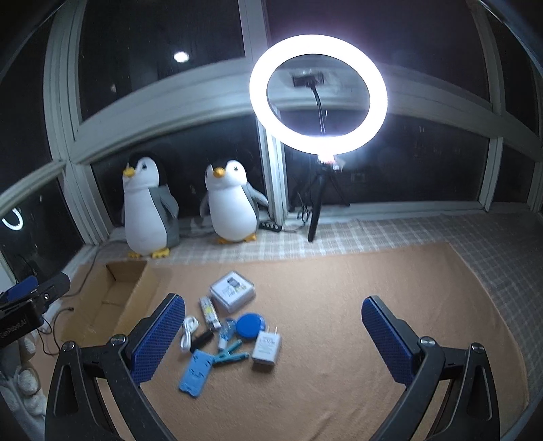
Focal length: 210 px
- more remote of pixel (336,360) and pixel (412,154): pixel (412,154)
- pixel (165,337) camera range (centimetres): 8.3
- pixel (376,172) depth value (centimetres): 55.8
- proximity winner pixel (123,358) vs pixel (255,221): pixel (123,358)
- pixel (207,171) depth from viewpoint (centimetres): 48.0
